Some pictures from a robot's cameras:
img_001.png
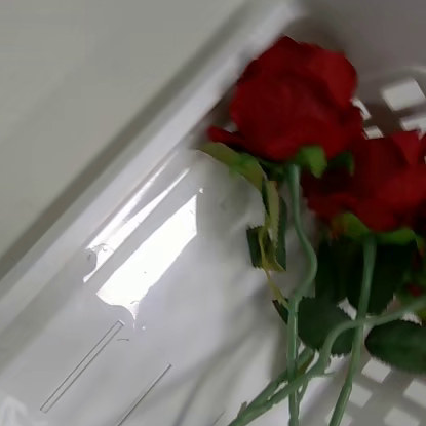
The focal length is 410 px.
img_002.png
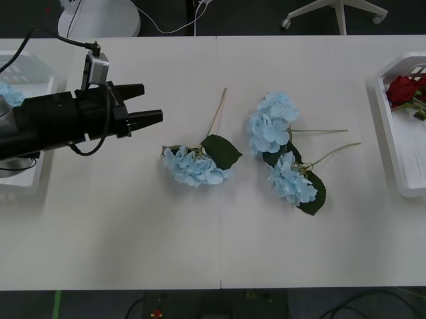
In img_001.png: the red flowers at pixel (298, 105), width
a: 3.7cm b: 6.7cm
b

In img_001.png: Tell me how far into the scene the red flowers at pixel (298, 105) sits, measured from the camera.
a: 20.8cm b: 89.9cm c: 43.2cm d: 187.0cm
a

